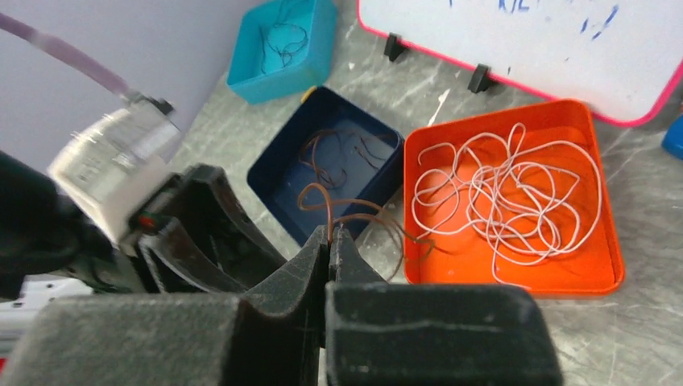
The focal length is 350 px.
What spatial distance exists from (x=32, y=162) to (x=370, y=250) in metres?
0.59

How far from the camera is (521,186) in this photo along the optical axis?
363mm

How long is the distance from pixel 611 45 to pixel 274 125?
0.48 metres

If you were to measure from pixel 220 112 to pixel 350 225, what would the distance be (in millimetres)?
432

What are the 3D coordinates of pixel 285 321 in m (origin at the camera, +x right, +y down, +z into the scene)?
(-0.008, 0.016, 0.043)

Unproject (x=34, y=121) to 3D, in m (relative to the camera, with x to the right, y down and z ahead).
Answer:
(-0.511, -0.115, 0.563)

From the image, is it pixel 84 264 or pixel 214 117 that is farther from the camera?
pixel 214 117

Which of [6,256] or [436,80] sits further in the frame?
[436,80]

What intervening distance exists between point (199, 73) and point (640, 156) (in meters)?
0.74

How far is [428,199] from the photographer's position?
0.43 meters

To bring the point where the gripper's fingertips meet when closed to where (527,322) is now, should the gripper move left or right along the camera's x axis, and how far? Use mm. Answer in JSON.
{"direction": "right", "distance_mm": 22}

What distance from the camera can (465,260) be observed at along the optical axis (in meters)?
0.38

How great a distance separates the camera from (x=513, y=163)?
39.2 centimetres

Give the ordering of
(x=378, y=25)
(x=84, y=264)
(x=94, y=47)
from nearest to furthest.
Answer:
(x=84, y=264), (x=378, y=25), (x=94, y=47)

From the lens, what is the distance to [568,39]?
329 mm

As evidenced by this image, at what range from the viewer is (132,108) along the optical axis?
6.63 inches

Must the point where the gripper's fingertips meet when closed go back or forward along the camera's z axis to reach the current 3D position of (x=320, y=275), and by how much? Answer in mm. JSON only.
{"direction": "back", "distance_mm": 54}

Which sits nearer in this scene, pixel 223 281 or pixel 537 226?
pixel 223 281

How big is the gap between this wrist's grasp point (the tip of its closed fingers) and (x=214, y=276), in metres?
0.10

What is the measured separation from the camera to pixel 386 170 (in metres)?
0.41

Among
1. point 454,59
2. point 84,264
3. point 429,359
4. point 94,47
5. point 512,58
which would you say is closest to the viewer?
point 429,359

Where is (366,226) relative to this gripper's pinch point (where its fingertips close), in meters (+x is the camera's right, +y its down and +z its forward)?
(0.031, 0.027, 0.309)

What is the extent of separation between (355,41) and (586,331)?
0.51 m

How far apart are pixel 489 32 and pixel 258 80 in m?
0.37

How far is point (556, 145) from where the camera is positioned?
37.5cm

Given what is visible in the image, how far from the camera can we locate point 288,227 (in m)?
0.47

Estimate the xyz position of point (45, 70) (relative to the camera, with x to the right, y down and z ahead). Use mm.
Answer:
(-483, -193, 552)
